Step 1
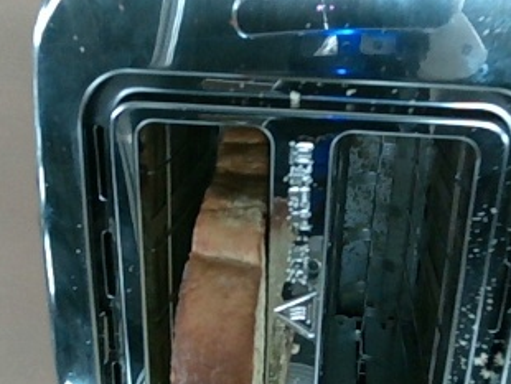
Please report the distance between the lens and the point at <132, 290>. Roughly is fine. 19 cm
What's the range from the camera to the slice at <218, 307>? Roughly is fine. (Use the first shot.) 14 cm
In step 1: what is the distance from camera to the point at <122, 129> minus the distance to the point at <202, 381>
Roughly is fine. 3 cm
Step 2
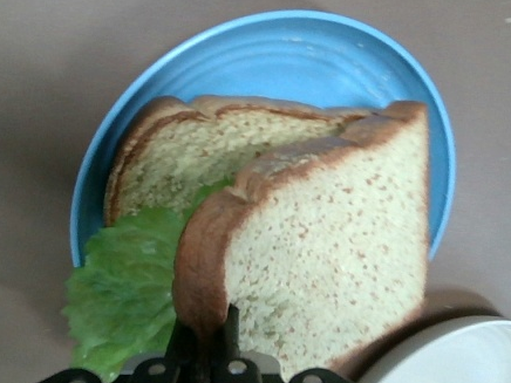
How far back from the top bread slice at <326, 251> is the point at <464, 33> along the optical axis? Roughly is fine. 8 cm
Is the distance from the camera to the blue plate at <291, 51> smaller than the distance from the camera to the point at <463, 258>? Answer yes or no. yes
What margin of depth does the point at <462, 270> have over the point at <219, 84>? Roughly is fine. 12 cm
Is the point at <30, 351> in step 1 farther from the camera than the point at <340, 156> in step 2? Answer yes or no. yes
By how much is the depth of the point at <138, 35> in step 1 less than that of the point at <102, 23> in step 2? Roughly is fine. 3 cm
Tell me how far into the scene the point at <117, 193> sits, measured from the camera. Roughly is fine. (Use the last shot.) 19 cm
